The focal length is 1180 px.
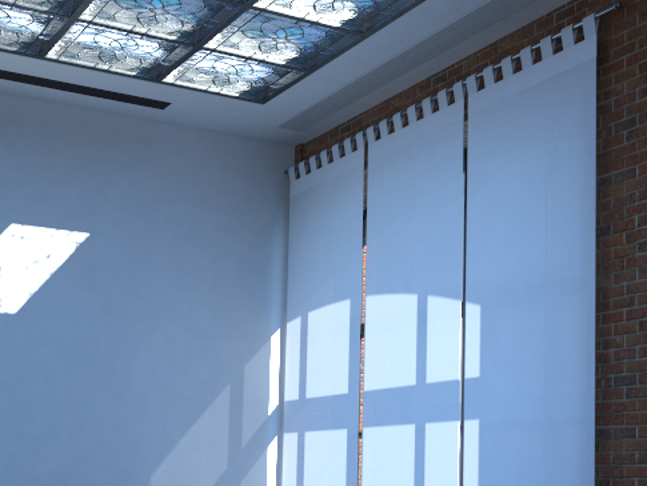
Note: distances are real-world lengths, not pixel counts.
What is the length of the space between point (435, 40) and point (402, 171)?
0.98 meters

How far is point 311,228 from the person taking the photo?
9.11 m

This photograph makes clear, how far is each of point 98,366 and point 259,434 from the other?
52.8 inches

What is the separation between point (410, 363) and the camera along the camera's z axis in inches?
298

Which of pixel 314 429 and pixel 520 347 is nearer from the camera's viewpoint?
pixel 520 347

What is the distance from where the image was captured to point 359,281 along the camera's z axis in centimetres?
831

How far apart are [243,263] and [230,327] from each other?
1.70 feet

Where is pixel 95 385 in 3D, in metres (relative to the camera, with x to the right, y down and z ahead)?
(-1.63, 1.03, 8.68)

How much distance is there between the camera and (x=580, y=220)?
20.2 ft

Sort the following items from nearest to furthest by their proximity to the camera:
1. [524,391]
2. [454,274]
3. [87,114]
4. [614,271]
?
[614,271] < [524,391] < [454,274] < [87,114]

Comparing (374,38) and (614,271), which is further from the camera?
(374,38)

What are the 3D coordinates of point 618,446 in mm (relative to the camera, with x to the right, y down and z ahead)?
(1477, 1015, 5767)

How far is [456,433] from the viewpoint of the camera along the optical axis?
697cm

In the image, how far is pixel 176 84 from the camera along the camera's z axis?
27.7ft

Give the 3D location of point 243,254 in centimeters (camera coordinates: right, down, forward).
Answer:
(-61, 10, 937)

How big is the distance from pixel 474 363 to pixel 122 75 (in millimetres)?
3193

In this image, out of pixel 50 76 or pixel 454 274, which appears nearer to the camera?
pixel 454 274

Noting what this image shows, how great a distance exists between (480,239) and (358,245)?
1.56 meters

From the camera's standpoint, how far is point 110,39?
7.70m

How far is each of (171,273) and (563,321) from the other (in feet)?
12.4

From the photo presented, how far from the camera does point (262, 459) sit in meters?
9.14

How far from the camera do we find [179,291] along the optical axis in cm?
909

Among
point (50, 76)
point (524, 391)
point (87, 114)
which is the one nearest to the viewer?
point (524, 391)
